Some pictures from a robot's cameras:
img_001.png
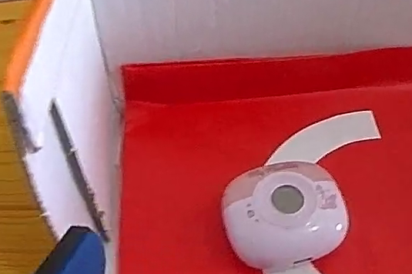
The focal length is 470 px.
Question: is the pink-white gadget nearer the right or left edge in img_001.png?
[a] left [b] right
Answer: [b]

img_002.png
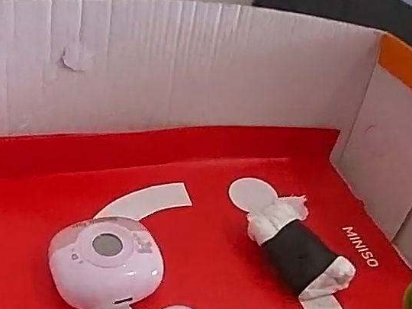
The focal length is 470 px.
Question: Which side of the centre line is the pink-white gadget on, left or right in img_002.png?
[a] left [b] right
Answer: [a]

